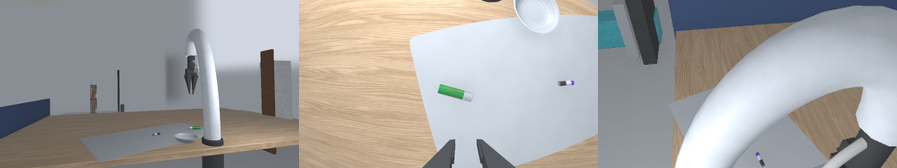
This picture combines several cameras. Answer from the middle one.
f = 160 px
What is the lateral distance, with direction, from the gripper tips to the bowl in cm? right by 16.0
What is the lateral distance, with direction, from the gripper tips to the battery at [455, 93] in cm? left by 1.4
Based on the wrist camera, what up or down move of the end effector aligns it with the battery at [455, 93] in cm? up by 1.1
